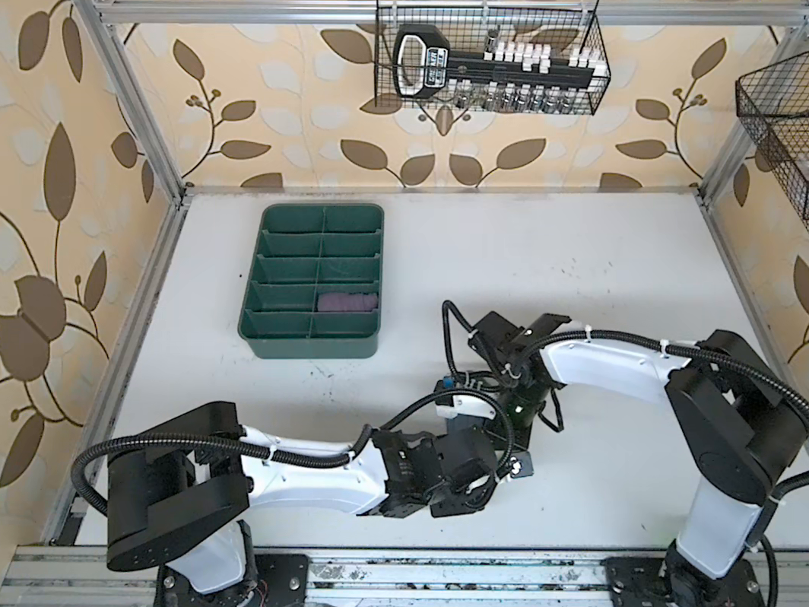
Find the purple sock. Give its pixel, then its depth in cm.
(331, 301), 98.2 cm
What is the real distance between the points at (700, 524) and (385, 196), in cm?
82.6
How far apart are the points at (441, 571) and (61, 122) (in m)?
0.876
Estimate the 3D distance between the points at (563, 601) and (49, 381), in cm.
80.1
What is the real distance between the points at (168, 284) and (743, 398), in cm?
96.5
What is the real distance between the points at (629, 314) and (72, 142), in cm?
99.9
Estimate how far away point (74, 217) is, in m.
0.905
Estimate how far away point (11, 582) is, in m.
0.767
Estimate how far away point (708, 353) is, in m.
0.514
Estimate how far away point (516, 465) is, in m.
0.691
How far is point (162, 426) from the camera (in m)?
0.473
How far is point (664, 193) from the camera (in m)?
1.227
